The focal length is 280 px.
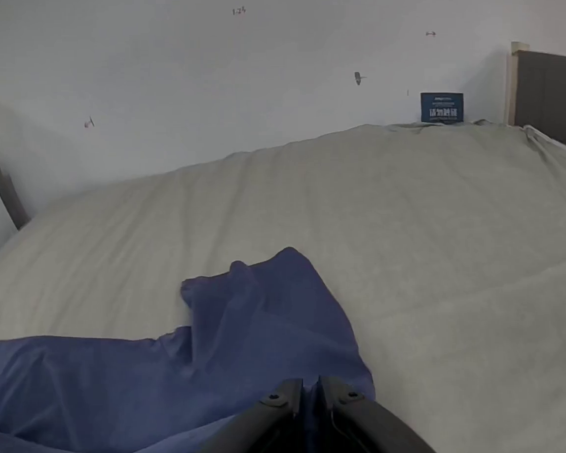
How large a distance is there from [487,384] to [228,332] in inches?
9.53

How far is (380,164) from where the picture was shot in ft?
1.86

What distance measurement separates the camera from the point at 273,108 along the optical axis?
883mm

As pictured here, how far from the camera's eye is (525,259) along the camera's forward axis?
0.850ft

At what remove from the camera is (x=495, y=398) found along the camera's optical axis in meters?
0.15

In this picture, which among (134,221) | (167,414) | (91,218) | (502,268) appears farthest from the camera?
(91,218)

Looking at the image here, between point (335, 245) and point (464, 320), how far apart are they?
185 millimetres

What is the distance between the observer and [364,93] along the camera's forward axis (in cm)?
85.0

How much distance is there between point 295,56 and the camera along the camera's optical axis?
0.80 metres

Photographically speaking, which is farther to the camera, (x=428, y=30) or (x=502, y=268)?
(x=428, y=30)

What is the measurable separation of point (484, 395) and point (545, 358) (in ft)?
0.26

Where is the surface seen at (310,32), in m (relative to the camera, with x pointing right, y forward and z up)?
(0.067, 0.755, 0.614)

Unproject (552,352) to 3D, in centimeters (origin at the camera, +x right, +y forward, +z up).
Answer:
(25.2, 16.0, -11.2)

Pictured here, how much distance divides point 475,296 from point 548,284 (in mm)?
108

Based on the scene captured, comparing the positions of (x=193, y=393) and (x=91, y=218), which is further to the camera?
(x=91, y=218)

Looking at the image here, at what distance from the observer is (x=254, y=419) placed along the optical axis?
0.07 m

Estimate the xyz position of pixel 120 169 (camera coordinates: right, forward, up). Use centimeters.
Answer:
(-63.4, 97.7, 23.1)

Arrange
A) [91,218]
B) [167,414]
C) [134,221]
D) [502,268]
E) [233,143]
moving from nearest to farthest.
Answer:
[167,414] → [502,268] → [134,221] → [91,218] → [233,143]

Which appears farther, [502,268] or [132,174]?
[132,174]

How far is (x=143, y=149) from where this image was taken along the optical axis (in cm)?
94.1

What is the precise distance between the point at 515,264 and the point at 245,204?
0.44 metres

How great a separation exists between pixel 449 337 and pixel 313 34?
897 millimetres

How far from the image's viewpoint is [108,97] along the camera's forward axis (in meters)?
0.84
